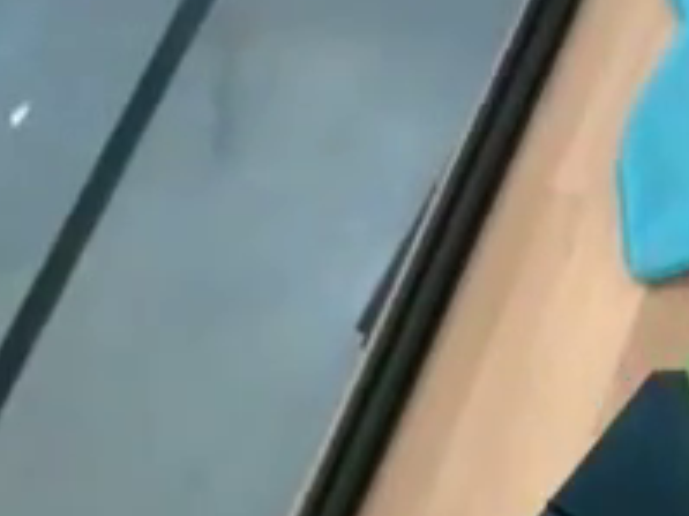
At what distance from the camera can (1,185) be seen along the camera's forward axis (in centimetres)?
219.7

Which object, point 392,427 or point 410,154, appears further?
point 410,154

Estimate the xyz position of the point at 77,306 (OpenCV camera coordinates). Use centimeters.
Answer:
(-41.7, 7.8, 197.4)

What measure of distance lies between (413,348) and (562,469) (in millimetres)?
104

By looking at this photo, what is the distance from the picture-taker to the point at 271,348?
173.6 centimetres

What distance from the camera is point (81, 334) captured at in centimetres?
194.3

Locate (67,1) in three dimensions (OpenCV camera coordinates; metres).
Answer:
(-0.518, -0.499, 2.346)

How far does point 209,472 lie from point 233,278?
1.006ft

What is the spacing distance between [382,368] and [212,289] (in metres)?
1.282

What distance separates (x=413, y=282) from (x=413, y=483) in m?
0.103

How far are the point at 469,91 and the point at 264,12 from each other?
1.588 feet

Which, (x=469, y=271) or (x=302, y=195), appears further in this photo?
(x=302, y=195)

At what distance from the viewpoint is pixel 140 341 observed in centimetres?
187.1

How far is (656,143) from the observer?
21.65 inches

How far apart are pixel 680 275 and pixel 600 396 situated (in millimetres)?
70

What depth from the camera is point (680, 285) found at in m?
0.522

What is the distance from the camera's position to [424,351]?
1.910 feet

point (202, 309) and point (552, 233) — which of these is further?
point (202, 309)

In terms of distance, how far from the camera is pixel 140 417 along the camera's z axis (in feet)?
5.923

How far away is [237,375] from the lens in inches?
68.79

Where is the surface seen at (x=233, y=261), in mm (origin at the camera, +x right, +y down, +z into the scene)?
(-162, 5, 1846)
